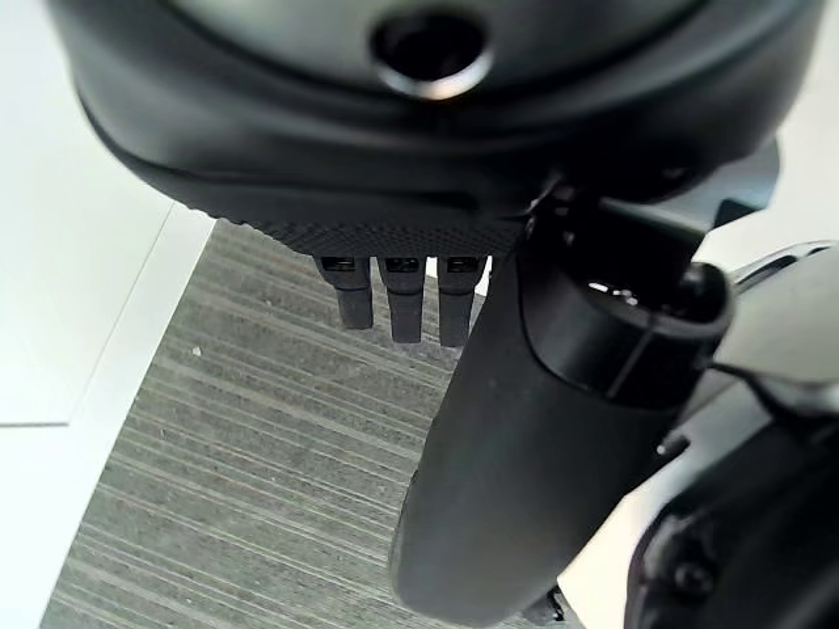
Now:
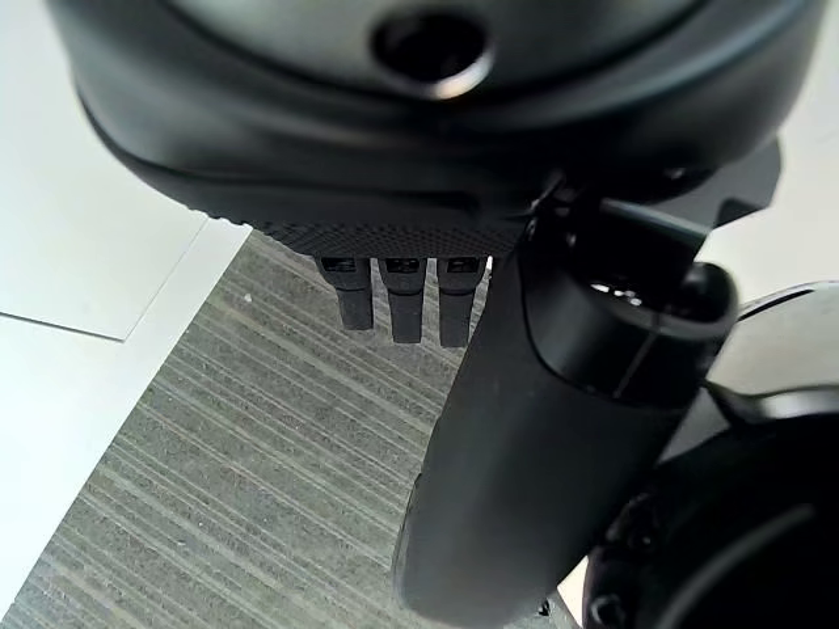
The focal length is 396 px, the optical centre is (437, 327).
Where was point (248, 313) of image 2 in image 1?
[200, 367]
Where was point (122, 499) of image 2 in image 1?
[99, 591]
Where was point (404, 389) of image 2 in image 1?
[379, 418]
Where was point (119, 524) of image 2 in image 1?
[102, 619]
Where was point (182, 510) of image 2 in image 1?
[166, 590]
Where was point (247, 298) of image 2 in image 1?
[195, 351]
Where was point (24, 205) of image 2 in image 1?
out of view
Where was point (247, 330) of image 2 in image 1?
[201, 386]
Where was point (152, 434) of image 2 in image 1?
[119, 515]
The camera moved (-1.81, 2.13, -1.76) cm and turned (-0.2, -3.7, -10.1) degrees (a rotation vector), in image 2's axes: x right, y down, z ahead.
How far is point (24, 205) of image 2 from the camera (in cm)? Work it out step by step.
Match in image 1: out of view, so can't triangulate
Depth: about 33.9 cm
